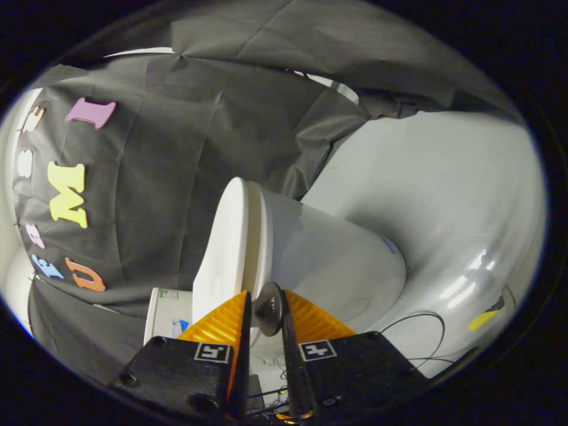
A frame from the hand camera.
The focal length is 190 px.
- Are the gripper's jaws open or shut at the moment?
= They look nearly closed
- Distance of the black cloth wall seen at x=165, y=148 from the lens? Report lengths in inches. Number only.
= 26.5
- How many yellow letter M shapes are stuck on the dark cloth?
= Just one
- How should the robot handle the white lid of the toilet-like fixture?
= Move it slowly by its edge and avoid letting it slam.
